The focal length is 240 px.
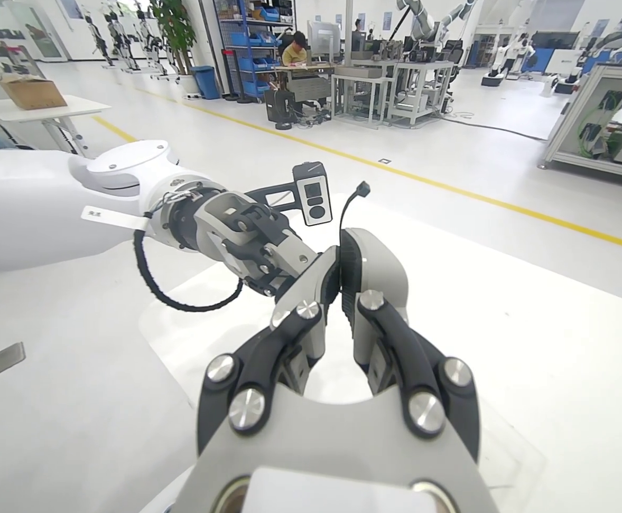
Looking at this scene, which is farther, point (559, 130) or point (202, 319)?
point (559, 130)

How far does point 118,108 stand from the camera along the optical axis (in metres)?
4.211

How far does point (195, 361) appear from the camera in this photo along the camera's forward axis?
386mm

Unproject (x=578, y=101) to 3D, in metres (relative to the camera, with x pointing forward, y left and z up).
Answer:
(1.840, -2.533, 1.463)

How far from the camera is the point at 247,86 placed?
14.732ft

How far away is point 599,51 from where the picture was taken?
2.507 meters

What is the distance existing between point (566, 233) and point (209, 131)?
419.1 centimetres

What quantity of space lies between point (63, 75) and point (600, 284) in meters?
8.229

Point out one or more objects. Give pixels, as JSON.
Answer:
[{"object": "black zip tie", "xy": [362, 189]}]

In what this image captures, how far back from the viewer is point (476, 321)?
0.389 m

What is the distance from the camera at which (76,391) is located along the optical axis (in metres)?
1.147

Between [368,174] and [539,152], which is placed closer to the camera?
[368,174]

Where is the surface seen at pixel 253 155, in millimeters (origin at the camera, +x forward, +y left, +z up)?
(2789, 642, 1198)

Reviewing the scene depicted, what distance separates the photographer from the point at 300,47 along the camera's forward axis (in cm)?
366.9

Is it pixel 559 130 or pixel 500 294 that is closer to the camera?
pixel 500 294

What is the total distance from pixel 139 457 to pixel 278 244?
1.203 meters

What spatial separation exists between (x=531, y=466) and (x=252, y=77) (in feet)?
18.122

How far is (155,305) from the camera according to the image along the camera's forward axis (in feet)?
1.541
